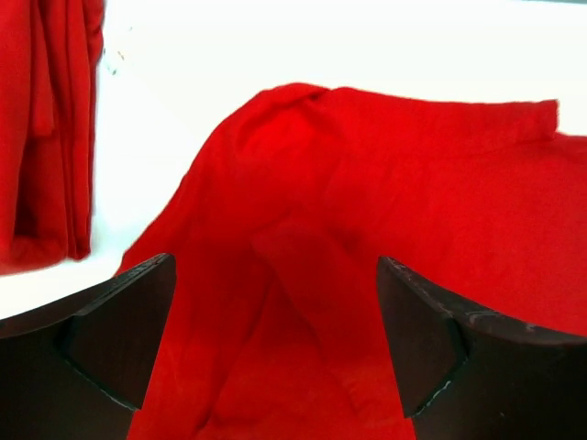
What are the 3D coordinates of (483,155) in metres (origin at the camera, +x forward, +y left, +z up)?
(0.237, -0.131, 0.045)

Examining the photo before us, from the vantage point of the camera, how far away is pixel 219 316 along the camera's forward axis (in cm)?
25.4

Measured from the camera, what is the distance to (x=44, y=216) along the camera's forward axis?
21.1 cm

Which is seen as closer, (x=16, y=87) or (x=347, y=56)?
(x=16, y=87)

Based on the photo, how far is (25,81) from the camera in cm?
18.7

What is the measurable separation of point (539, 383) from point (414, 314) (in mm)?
50

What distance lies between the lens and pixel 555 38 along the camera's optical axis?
23.0 centimetres

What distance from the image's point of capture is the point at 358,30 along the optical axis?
0.234 metres

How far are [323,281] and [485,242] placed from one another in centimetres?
11.3

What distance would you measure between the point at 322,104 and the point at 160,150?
11.3 cm

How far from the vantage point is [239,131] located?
234mm

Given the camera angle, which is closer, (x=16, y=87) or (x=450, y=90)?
(x=16, y=87)

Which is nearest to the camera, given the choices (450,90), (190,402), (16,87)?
(16,87)

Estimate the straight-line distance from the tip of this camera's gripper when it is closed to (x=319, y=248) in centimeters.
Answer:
10.0

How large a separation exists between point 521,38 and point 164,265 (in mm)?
258

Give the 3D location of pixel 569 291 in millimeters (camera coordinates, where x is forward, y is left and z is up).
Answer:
(242, -192, -47)

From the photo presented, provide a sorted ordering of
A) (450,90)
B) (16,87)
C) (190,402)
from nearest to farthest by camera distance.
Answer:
(16,87) → (450,90) → (190,402)

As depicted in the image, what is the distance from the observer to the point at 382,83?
23.6cm

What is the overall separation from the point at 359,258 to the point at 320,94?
113 millimetres

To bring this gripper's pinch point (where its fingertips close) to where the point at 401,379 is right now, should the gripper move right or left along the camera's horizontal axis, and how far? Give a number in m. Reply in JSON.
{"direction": "right", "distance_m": 0.043}

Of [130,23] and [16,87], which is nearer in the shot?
[16,87]

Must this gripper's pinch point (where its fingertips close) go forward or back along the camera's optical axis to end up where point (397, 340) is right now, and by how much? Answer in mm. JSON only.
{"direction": "back", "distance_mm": 29}

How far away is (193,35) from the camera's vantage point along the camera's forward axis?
23.7cm

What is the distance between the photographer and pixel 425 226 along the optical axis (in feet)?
0.796

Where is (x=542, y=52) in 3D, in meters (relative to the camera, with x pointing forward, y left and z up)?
(0.231, -0.166, 0.111)

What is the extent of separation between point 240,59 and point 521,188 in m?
0.206

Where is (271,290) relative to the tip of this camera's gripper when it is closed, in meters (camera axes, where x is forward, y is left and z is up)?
(0.101, 0.005, -0.029)
